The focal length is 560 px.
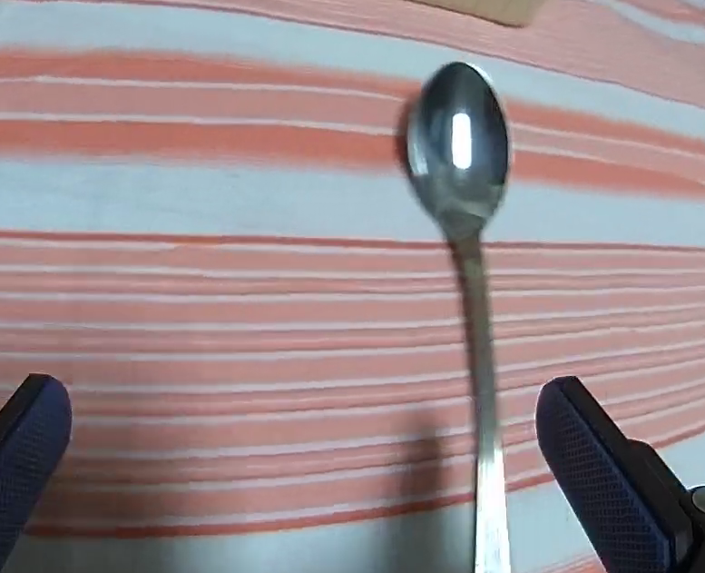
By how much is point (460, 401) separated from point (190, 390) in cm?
7.6

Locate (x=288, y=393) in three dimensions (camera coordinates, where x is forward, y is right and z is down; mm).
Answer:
(146, -16, 28)

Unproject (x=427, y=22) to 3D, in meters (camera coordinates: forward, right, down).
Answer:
(0.249, 0.039, -0.127)

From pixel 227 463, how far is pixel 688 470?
16.5cm

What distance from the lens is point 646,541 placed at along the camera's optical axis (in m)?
0.070

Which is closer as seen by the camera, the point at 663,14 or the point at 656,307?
the point at 656,307

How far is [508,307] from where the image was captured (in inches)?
7.18

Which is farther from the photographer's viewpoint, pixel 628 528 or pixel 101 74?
pixel 101 74

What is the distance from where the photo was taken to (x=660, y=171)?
10.10 inches

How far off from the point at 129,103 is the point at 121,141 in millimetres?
17

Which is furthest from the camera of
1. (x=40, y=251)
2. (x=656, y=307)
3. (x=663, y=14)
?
(x=663, y=14)

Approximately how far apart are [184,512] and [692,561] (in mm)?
108

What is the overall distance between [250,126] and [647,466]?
15.7 cm

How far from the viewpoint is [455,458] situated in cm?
15.2

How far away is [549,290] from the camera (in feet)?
0.633

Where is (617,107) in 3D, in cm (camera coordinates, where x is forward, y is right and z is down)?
(27.1, 14.7, -9.3)

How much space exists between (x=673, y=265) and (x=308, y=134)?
0.562 feet

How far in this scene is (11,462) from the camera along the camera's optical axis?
0.079 m

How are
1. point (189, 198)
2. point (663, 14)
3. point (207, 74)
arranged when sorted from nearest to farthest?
point (189, 198) < point (207, 74) < point (663, 14)

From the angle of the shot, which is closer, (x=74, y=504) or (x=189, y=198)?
(x=74, y=504)

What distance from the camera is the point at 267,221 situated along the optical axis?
0.168m

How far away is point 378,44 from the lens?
8.98 inches

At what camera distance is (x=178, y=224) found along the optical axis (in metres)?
0.157
